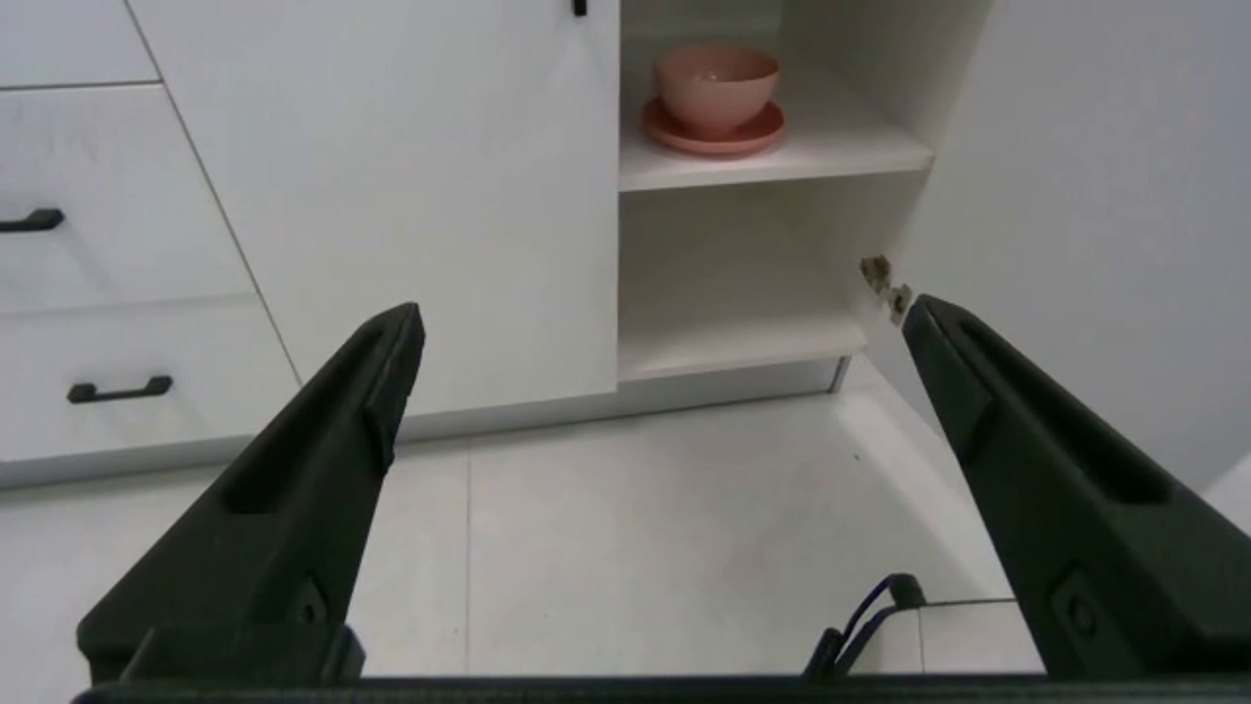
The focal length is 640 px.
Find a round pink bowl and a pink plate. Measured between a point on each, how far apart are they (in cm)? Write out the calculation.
Round pink bowl: at (739, 85), depth ≈ 69.3 cm
Pink plate: at (757, 133), depth ≈ 73.5 cm
Gap in the image plane ≈ 4.7 cm
Depth gap = 73.5 − 69.3 = 4.2 cm
Distance = √(gap in the image plane² + depth gap²) = √(4.7² + 4.2²) = 6.3 cm
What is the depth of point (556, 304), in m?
0.755
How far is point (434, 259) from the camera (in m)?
0.689
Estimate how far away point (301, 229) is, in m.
0.643
